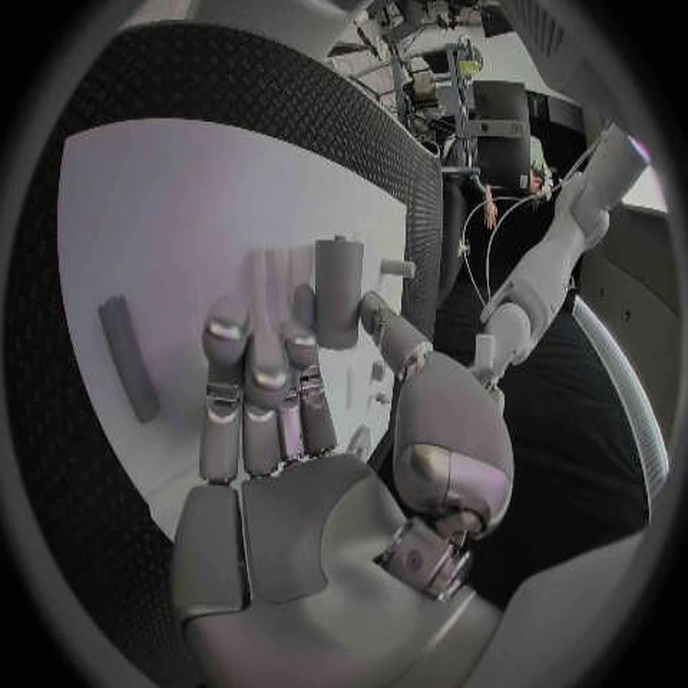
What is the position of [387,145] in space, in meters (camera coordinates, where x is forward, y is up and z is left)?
(0.217, 0.226, -0.070)

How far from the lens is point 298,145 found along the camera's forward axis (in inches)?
4.72

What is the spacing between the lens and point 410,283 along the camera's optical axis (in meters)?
0.357

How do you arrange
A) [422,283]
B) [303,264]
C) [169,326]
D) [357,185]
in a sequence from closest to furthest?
[169,326], [303,264], [357,185], [422,283]

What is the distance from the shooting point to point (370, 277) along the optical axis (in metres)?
0.225

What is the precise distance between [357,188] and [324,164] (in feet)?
0.168

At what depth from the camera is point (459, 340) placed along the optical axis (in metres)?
1.713

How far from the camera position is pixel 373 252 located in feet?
0.732

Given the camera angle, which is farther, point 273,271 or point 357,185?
point 357,185

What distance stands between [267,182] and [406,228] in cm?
26.4

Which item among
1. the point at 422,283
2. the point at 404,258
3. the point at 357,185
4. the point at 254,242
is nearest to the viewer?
the point at 254,242

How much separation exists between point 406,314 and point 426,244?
17.0 cm

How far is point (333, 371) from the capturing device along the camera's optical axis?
0.669 feet

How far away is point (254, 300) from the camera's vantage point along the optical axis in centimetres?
11.9

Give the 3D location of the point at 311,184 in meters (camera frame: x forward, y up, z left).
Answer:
(0.136, 0.103, 0.022)

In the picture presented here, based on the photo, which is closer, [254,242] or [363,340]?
[254,242]

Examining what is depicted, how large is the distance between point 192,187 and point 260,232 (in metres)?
0.049

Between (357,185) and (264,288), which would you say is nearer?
(264,288)

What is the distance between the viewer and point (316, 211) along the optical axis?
0.146m

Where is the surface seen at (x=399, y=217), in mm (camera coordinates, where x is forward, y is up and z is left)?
(271, 158, -94)

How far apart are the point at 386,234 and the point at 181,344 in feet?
0.821

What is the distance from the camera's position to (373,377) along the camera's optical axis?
27.3cm

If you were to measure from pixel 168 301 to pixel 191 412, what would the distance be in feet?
0.181
